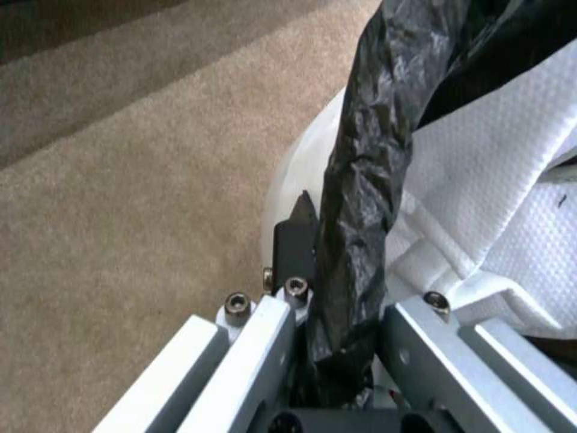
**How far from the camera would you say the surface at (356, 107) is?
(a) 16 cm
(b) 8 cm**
b

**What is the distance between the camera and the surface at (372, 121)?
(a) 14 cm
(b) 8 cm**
b

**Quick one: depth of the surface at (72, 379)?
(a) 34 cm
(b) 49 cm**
a

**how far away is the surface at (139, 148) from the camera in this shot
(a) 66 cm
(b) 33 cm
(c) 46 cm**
c

